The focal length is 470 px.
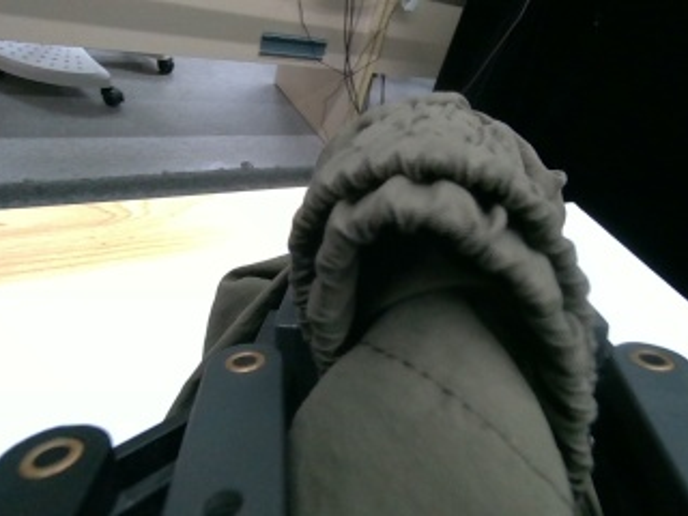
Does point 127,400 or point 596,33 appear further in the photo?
point 596,33

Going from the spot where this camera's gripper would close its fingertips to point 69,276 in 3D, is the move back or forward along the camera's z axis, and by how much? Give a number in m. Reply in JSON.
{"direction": "forward", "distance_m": 0.191}

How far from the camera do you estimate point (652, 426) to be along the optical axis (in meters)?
0.058

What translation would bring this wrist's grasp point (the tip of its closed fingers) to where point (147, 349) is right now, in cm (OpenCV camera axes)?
(-13.1, 4.6, 16.7)

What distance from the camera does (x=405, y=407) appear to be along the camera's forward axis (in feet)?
0.192

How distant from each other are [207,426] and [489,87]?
146.6 centimetres

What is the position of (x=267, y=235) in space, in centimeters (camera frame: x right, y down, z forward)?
(-6.5, -1.9, 40.8)

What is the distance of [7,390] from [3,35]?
3.897 ft

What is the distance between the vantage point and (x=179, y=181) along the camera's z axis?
4.538ft

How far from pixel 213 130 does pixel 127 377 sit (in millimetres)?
1514

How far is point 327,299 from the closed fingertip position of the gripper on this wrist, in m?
0.044

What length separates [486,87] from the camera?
1.353 meters

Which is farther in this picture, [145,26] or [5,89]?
[5,89]

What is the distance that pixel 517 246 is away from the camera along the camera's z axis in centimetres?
6.5

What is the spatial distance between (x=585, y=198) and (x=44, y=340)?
1351 millimetres

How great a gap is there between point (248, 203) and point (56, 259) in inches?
6.28

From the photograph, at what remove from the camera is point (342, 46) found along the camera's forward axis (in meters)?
1.467

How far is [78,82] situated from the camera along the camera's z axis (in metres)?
1.508

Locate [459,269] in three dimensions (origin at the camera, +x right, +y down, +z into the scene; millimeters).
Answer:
(18, 2, 71)

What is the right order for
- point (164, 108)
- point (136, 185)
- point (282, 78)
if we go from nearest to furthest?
point (136, 185) → point (164, 108) → point (282, 78)

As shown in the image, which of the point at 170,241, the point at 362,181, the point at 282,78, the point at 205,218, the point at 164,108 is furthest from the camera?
the point at 282,78

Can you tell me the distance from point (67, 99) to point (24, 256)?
4.843 feet

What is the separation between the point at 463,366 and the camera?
0.203ft

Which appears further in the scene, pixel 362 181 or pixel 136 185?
pixel 136 185

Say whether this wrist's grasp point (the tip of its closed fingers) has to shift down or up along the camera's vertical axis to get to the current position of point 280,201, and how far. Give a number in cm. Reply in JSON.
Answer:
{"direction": "up", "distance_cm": 6.2}

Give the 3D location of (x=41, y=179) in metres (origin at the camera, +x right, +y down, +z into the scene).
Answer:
(-0.776, -0.203, 1.245)

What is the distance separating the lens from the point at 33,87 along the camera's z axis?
154.1cm
